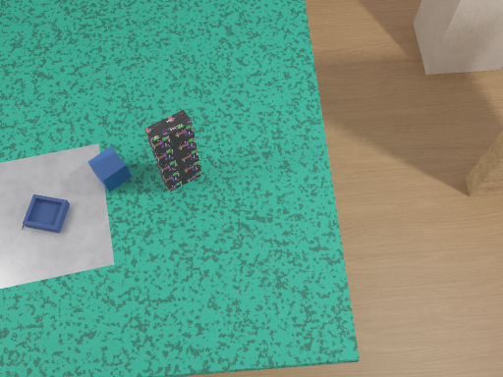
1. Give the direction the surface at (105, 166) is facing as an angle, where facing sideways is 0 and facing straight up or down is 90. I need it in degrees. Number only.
90
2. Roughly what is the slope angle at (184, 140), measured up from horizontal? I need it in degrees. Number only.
90
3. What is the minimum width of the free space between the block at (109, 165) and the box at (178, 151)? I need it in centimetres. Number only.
7.1
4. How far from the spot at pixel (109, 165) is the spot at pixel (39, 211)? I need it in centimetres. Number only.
18.5
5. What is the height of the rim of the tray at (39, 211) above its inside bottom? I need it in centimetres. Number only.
1.5
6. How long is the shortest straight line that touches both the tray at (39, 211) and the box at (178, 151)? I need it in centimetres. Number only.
20.9
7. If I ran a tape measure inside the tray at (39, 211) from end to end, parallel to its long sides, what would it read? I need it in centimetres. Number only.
6.1
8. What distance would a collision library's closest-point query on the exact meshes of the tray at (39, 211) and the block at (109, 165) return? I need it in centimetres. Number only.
8.3
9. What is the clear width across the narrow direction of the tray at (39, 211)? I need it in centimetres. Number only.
5.4
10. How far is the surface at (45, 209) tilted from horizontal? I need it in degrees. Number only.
0
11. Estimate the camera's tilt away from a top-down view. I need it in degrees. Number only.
25
